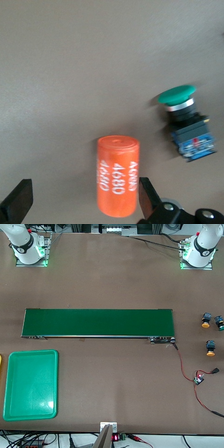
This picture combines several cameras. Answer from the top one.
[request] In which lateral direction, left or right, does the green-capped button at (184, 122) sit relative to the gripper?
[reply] Right for the green-capped button at (184, 122).
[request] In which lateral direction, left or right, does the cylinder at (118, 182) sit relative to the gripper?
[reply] Right for the cylinder at (118, 182).
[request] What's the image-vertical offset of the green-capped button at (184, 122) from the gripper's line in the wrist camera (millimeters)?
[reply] 50 mm up in the wrist view.
